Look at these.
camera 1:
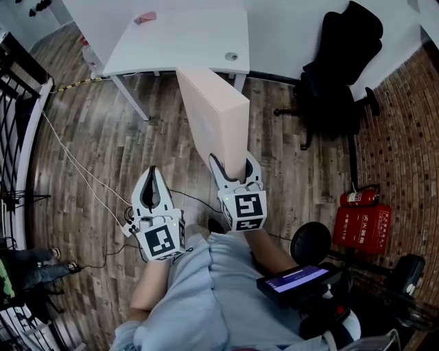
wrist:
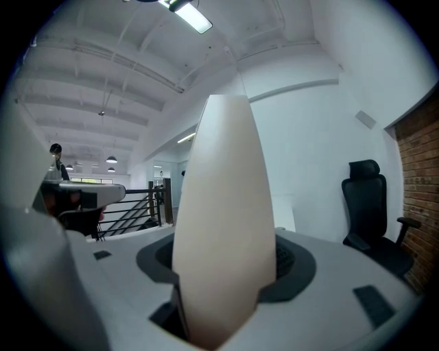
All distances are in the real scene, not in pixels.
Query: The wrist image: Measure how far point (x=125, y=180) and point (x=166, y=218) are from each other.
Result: About 5.47 metres.
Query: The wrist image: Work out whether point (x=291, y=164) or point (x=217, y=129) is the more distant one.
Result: Point (x=291, y=164).
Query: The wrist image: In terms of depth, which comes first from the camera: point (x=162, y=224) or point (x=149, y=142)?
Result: Point (x=162, y=224).
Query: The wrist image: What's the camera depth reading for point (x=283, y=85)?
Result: About 0.94 metres.
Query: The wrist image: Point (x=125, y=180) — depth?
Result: About 5.15 metres.
